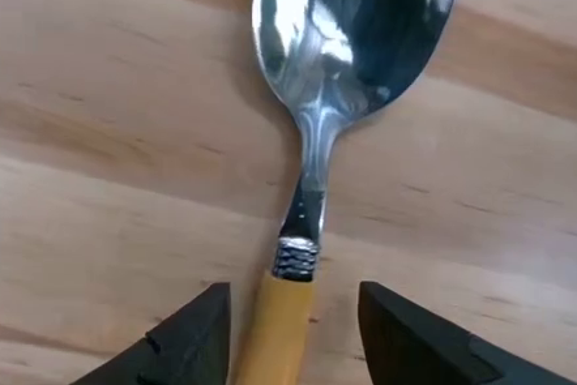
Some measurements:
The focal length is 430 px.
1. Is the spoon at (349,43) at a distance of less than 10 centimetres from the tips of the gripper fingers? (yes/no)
Yes.
